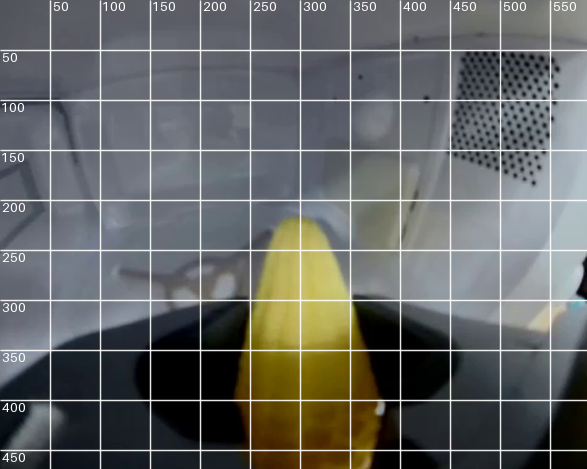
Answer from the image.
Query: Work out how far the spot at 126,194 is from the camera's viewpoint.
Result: About 7.6 inches
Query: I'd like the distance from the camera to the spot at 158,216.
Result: About 8.8 inches
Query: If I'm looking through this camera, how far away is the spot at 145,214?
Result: About 8.5 inches
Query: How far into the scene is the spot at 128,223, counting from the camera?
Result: About 8.2 inches
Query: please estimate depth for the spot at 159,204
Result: About 8.6 inches
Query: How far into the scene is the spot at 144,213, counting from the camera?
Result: About 8.4 inches
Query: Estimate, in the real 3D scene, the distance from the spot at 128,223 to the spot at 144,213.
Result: About 1.1 inches
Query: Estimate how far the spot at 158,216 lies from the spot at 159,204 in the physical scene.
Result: About 0.6 inches
